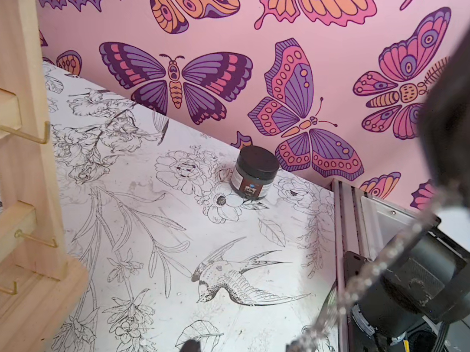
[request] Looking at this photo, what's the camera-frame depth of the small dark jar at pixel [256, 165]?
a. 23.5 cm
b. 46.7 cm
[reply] b
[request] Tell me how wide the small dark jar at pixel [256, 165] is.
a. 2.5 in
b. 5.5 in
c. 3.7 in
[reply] a
